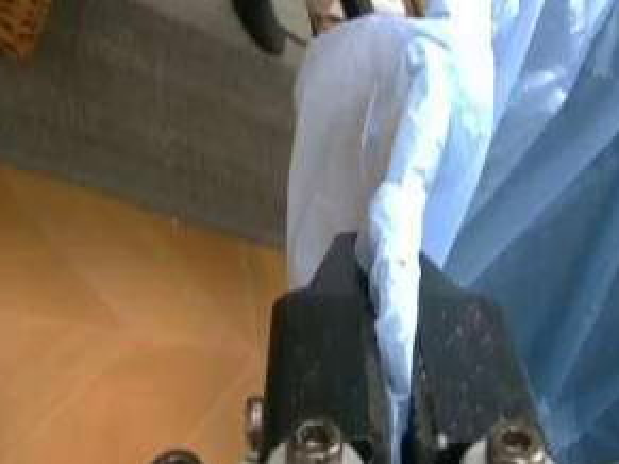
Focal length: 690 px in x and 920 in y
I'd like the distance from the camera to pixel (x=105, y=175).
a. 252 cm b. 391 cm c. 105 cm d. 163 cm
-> c
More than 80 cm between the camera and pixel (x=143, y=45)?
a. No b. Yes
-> b
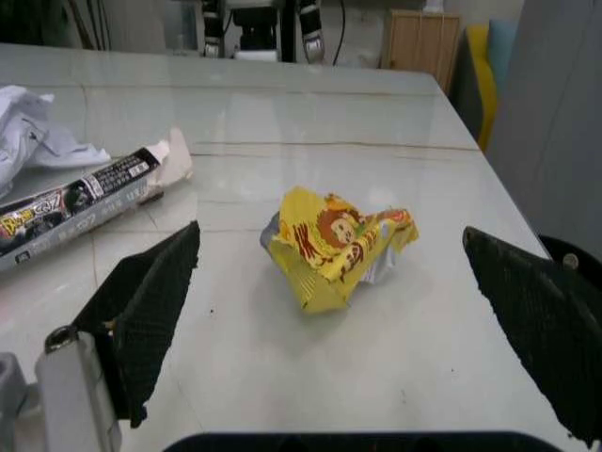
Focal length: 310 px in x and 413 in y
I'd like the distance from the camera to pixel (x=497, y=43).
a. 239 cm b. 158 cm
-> b
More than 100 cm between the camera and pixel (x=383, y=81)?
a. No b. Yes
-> a
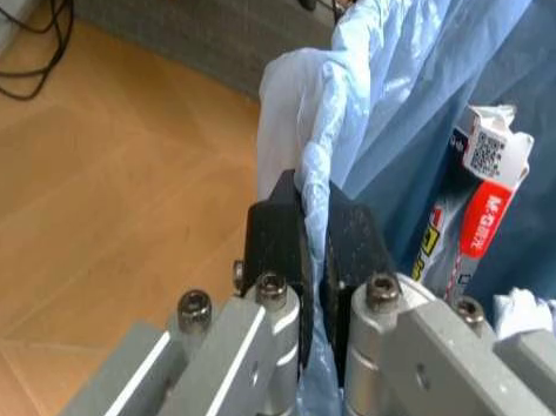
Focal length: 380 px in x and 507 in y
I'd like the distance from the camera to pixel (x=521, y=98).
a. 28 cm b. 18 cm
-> b
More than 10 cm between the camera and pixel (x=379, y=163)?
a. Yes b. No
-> a
